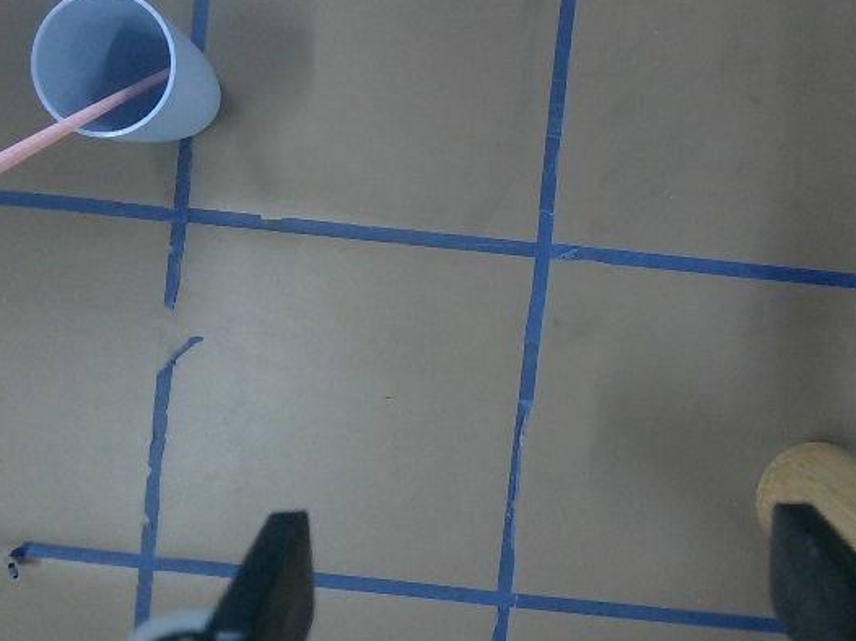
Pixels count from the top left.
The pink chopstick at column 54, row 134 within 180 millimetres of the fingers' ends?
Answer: No
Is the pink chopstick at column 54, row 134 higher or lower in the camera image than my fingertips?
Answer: Higher
